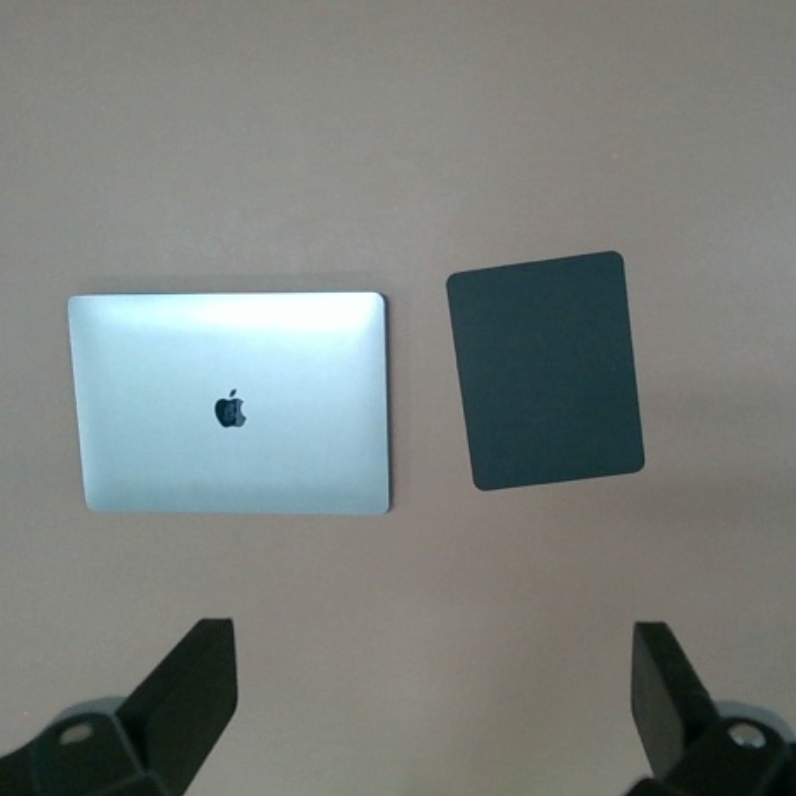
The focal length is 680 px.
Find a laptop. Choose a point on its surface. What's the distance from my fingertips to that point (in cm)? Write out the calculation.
Where the fingertips would meet: at (433, 656), depth ≈ 16.4 cm
Laptop: at (223, 403), depth ≈ 64.5 cm
Forward = object depth - fingertip depth = 64.5 - 16.4 = 48.1 cm
Right of the fingertips ≈ -23.1 cm
Down from the fingertips ≈ -6.0 cm
Straight-line distance = √(forward² + right² + down²) = √(48.1² + (-23.1)² + (-6.0)²) = 53.7 cm
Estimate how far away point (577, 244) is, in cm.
61.9
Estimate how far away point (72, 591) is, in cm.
68.5
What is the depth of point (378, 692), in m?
0.686
